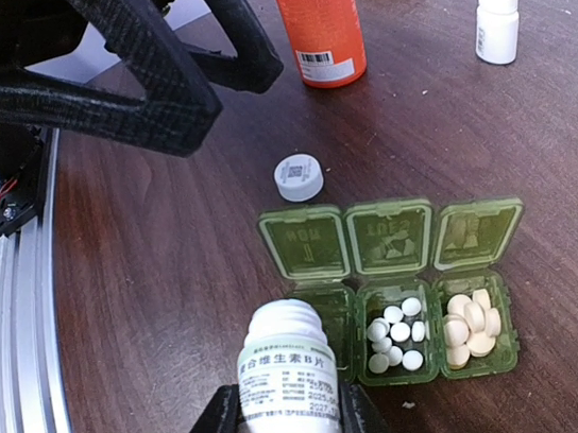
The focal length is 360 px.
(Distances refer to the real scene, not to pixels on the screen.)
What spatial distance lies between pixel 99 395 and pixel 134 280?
6.9 cm

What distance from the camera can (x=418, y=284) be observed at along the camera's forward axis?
13.1 centimetres

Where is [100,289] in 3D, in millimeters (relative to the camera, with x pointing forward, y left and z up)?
(197, 115, -45)

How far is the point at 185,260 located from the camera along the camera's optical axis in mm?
193

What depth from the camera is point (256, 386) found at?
82 millimetres

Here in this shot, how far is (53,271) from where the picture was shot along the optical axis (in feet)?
0.712

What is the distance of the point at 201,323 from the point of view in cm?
16.8

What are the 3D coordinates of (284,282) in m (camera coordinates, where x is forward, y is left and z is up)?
(0.170, 0.002, -0.031)

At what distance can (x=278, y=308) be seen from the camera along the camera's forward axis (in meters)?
0.105

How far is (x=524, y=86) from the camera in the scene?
0.679 feet

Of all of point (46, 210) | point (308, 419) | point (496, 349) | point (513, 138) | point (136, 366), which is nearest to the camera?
point (308, 419)

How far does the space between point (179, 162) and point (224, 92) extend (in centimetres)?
8.2

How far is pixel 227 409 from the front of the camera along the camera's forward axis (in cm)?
7.8

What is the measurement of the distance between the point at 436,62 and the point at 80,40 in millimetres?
241

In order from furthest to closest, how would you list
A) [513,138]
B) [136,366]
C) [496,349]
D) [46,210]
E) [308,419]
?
[46,210] → [513,138] → [136,366] → [496,349] → [308,419]

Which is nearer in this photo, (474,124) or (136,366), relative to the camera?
(136,366)

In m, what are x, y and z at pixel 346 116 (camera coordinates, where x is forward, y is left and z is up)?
(0.231, -0.038, 0.066)

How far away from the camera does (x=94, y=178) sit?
270 mm

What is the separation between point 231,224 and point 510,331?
0.149 m

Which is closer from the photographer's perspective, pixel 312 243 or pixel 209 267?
pixel 312 243

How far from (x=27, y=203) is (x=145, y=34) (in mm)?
290

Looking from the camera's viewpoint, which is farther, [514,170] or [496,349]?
[514,170]

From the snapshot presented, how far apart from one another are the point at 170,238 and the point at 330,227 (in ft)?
0.400
